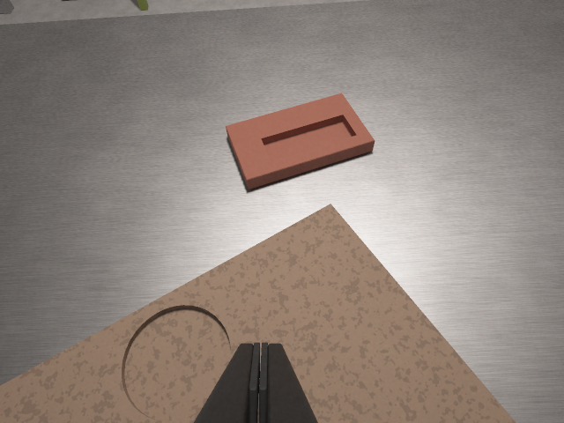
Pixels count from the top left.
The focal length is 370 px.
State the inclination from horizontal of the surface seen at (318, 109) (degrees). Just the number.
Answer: 0
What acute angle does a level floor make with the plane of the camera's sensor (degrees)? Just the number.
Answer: 33
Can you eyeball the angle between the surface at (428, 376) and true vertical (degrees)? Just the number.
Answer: 90
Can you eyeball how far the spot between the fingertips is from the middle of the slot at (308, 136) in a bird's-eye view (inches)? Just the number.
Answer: 7
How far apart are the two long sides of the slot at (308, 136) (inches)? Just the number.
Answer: 1
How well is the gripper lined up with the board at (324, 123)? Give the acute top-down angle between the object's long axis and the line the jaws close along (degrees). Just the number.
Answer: 19
